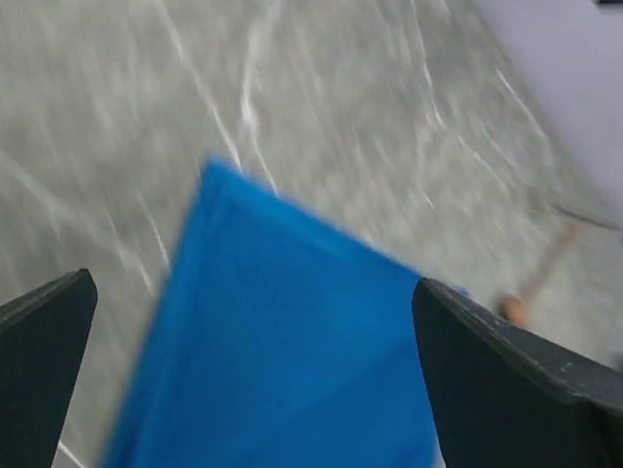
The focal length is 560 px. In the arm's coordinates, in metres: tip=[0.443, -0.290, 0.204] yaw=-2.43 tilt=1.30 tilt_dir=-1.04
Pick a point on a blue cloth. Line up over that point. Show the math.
Blue cloth: pixel (276, 438)
Where the gripper would land: (64, 357)
Error right in the image ≈ 0.135 m
Error up in the image ≈ -0.039 m
Image right, in the arm's axes = (cos(yaw), sin(yaw)) = (cos(-2.43), sin(-2.43)) = (-0.757, -0.653)
Image up, in the arm's axes = (-sin(yaw), cos(yaw)) = (0.653, -0.757)
Move = error right * image right + error up * image up = 0.135 * (-0.757, -0.653) + (-0.039) * (0.653, -0.757) = (-0.128, -0.059) m
New position = tip + move = (0.443, -0.290) + (-0.128, -0.059) = (0.315, -0.349) m
Length of the move = sqrt((-0.128)^2 + (-0.059)^2) = 0.141 m
Lined up already (within 0.02 m)? 0.141 >= 0.02, so no
